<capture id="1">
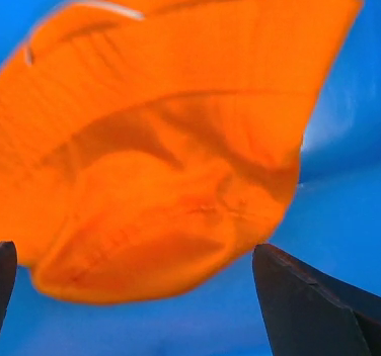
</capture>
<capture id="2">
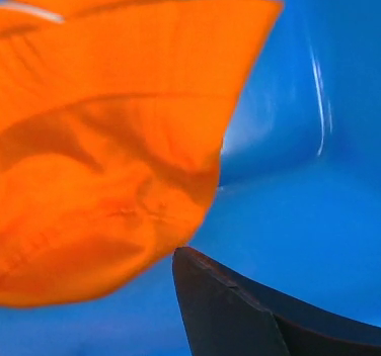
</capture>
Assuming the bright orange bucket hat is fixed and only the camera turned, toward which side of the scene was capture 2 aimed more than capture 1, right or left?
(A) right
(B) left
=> (A) right
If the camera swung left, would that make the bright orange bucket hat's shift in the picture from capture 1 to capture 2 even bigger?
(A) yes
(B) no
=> (B) no
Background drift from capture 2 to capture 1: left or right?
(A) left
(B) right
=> (B) right
